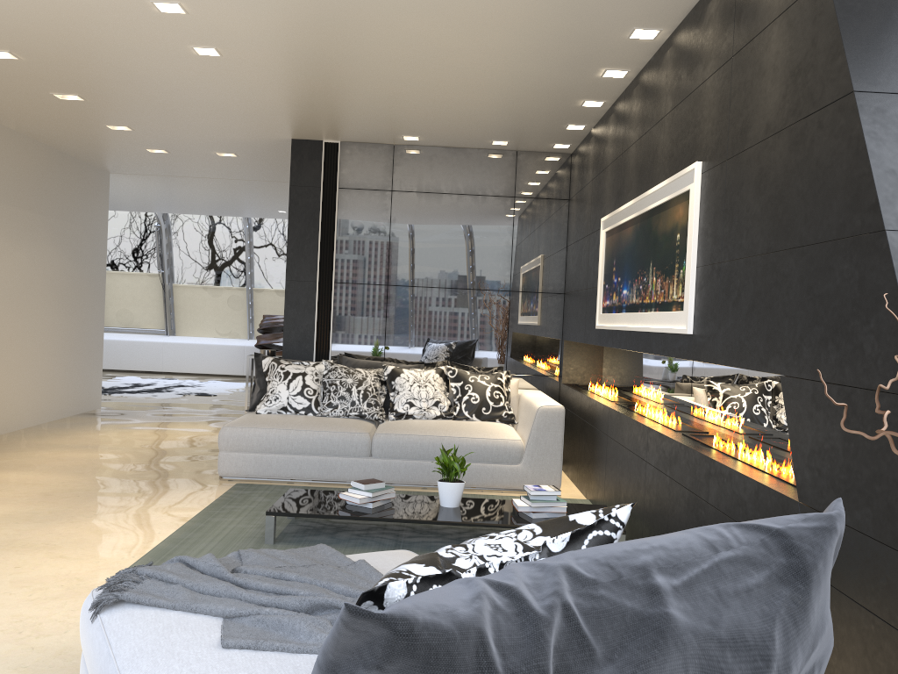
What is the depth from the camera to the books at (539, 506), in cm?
453.4
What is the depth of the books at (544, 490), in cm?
454.0
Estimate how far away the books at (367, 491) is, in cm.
458.7
